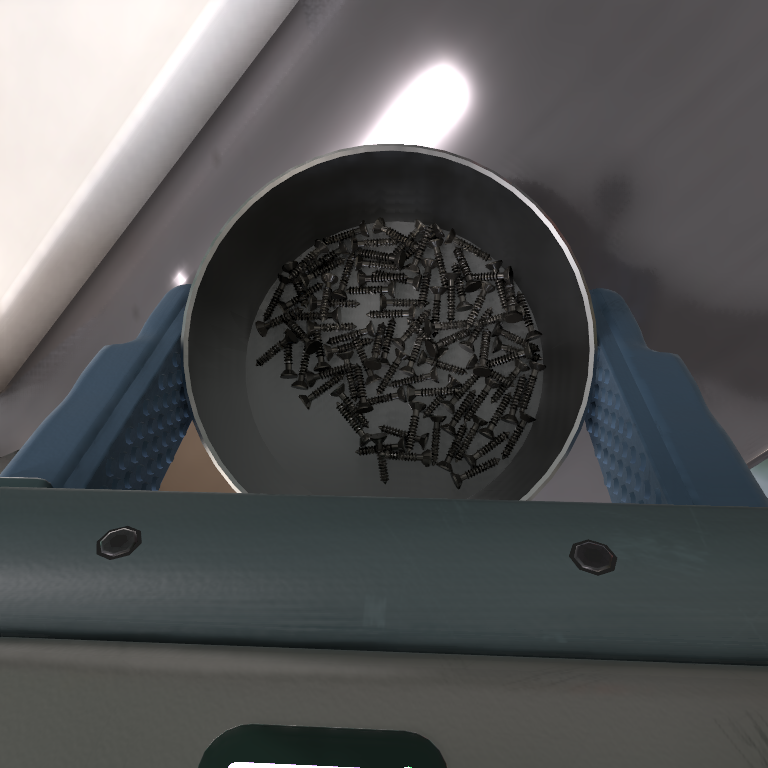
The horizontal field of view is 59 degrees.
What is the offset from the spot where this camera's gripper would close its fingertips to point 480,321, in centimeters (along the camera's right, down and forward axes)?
(2.2, -0.1, 0.6)

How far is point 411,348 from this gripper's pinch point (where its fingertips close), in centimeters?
1.3

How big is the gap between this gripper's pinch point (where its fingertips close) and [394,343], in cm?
1.0

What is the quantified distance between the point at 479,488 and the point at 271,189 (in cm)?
8.7

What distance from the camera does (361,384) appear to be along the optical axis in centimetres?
17.1

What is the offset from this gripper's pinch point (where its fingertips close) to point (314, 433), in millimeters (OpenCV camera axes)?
(-20, 27, 10)

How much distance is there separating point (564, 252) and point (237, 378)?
0.084 m

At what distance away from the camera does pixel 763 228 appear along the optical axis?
0.207 metres

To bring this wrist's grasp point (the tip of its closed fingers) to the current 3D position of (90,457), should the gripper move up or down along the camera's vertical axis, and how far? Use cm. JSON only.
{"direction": "down", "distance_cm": 2.6}

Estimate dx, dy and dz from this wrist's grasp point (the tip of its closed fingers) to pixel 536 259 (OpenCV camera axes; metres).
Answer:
(0.032, -0.013, -0.011)

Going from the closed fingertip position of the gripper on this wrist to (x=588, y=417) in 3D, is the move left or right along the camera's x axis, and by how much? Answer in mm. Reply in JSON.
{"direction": "right", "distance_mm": 41}

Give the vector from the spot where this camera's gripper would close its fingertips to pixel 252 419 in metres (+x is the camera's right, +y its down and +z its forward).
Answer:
(-0.036, 0.024, 0.010)

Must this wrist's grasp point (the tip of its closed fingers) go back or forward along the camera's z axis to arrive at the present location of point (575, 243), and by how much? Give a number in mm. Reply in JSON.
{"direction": "forward", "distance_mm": 62}

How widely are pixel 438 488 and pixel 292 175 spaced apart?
0.272 ft

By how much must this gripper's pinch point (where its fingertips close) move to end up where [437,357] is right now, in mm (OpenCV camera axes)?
(12, 8, 7)

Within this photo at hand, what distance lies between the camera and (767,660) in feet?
0.202

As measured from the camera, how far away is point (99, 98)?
22.5cm

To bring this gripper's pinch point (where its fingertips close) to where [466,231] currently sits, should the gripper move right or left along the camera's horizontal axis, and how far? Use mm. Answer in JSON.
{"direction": "right", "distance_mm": 19}

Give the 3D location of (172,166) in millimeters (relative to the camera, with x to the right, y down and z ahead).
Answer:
(-82, -84, 261)

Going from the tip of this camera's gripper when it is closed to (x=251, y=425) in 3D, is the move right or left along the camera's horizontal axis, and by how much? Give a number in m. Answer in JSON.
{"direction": "left", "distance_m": 0.035}
